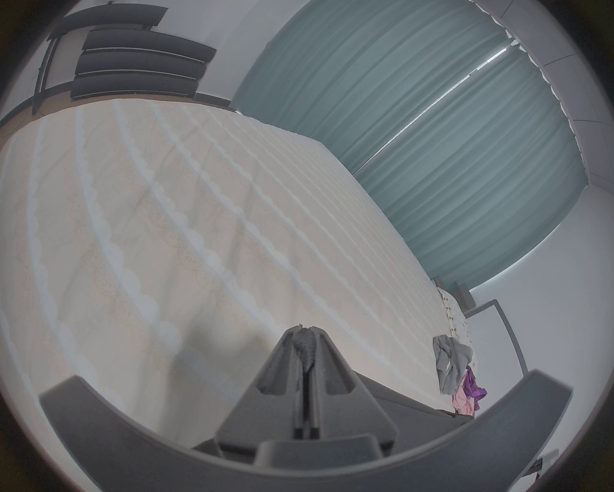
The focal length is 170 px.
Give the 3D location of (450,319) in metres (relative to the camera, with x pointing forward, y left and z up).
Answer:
(0.871, -1.018, -0.523)

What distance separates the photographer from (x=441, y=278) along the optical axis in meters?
1.420

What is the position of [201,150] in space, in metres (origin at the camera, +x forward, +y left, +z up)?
(0.237, 0.184, 0.168)

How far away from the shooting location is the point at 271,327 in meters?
0.168

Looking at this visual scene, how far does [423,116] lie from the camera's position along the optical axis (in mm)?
925

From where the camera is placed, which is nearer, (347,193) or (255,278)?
(255,278)

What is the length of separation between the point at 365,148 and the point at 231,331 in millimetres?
1538

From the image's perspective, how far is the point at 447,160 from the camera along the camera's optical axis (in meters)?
0.990

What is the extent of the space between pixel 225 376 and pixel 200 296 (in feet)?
0.252

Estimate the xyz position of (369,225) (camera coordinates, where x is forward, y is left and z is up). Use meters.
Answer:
(0.630, -0.251, 0.083)

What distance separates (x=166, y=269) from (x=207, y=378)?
4.05 inches

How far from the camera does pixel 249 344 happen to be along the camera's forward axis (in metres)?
0.142

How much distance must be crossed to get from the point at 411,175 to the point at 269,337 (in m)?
1.527

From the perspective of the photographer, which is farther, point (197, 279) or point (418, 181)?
point (418, 181)

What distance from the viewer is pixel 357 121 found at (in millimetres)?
1167

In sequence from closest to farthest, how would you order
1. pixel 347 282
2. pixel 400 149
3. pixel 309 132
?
pixel 347 282 < pixel 400 149 < pixel 309 132

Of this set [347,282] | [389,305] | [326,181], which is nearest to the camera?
[347,282]

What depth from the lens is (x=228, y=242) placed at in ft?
0.613

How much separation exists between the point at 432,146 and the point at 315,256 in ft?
4.843

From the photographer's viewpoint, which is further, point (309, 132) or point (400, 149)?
point (309, 132)

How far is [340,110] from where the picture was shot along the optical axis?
118.2 centimetres

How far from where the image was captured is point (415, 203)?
1246 millimetres

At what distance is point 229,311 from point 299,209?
0.798 feet
